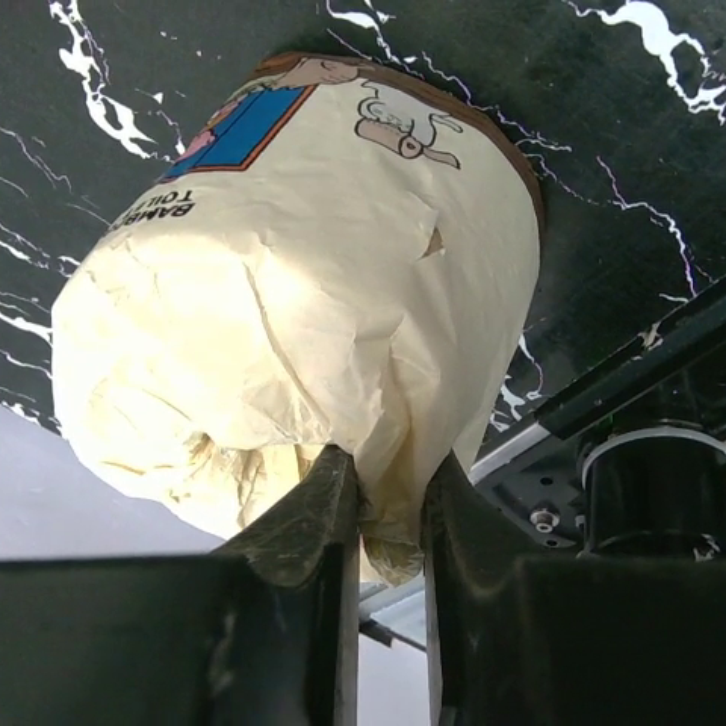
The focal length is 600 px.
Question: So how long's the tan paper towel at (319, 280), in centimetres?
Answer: About 13.7 centimetres

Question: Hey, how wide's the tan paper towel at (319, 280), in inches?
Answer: About 3.5 inches

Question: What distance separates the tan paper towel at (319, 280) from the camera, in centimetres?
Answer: About 10.8 centimetres

